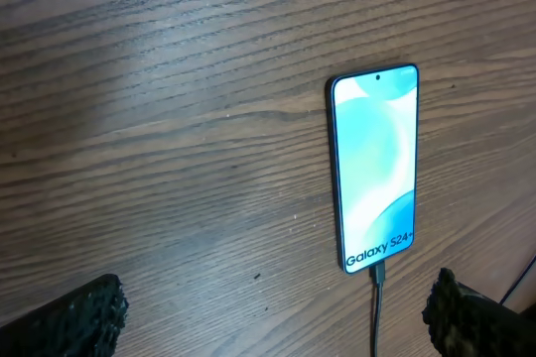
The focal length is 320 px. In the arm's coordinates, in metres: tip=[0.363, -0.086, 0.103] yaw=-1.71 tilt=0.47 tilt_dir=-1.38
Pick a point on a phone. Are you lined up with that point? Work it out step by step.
Phone: pixel (371, 95)
Where the gripper would land: (198, 183)
Error right in the image: about 0.117 m
Error up in the image: about 0.049 m
Image right, in the arm's axes = (cos(yaw), sin(yaw)) = (cos(-1.71), sin(-1.71)) = (-0.139, -0.990)
Image up, in the arm's axes = (-sin(yaw), cos(yaw)) = (0.990, -0.139)
Move = error right * image right + error up * image up = 0.117 * (-0.139, -0.990) + 0.049 * (0.990, -0.139) = (0.032, -0.123) m
New position = tip + move = (0.363, -0.086) + (0.032, -0.123) = (0.395, -0.209) m
Length of the move = sqrt(0.032^2 + (-0.123)^2) = 0.127 m
Lined up (within 0.02 m)? 0.127 >= 0.02, so no
